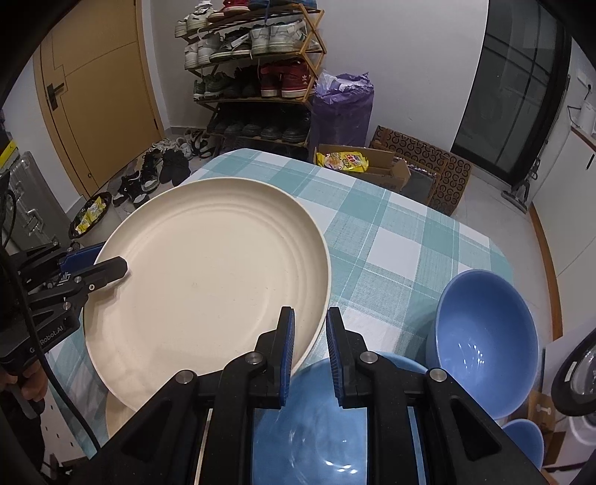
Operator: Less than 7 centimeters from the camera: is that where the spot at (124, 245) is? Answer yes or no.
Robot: No
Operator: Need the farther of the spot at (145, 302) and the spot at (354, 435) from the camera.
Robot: spot at (354, 435)
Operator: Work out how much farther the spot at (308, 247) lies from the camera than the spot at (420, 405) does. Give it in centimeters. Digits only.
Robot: 9.6
